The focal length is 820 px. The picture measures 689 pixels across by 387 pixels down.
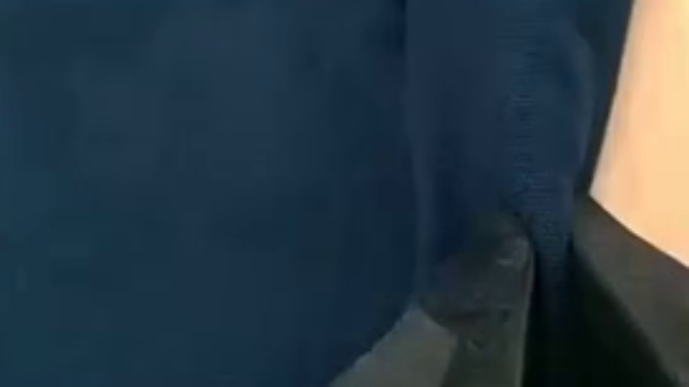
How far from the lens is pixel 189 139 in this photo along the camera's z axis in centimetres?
12.8

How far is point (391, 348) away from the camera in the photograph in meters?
0.069

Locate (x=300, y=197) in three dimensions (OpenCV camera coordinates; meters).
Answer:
(-0.006, 0.000, 0.123)

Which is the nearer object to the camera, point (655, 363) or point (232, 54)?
point (655, 363)

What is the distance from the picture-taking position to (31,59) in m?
0.135

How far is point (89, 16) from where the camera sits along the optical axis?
136mm

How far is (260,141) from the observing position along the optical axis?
127 millimetres

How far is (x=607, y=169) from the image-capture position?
0.390 feet

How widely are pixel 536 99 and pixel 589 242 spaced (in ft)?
0.110

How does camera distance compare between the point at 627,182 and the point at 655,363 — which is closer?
the point at 655,363

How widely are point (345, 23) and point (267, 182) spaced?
28 mm

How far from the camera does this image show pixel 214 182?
12.6cm

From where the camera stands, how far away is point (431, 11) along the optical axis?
12.5 centimetres

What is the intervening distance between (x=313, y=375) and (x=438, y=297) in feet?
0.142

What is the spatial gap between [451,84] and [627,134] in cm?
2.8

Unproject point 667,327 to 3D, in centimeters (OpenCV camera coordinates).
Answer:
(2.8, 1.2, 6.8)

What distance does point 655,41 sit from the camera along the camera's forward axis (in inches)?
4.87

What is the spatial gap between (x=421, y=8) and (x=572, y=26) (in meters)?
0.024

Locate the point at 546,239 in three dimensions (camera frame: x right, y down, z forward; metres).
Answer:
(0.025, 0.006, 0.098)

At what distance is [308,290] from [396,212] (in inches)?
0.66
